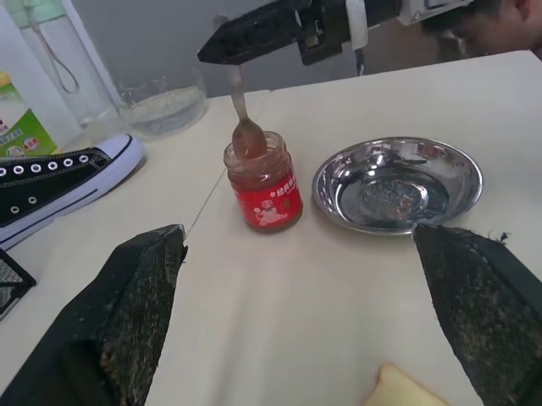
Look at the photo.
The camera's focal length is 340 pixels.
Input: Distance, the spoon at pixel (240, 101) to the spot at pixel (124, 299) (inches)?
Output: The distance separating the spoon at pixel (240, 101) and the spot at pixel (124, 299) is roughly 8.8in.
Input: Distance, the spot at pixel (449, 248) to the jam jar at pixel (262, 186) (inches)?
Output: The distance separating the spot at pixel (449, 248) and the jam jar at pixel (262, 186) is roughly 8.3in.
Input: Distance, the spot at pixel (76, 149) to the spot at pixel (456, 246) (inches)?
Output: The distance separating the spot at pixel (76, 149) and the spot at pixel (456, 246) is roughly 27.3in.
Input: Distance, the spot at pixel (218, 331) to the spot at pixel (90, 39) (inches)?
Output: The distance separating the spot at pixel (218, 331) and the spot at pixel (90, 39) is roughly 30.7in.
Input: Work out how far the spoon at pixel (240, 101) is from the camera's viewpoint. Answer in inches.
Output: In camera coordinates, the spoon at pixel (240, 101) has a depth of 10.3in.
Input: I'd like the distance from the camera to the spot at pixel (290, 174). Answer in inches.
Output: Measured from the camera, the spot at pixel (290, 174) is 11.4in away.
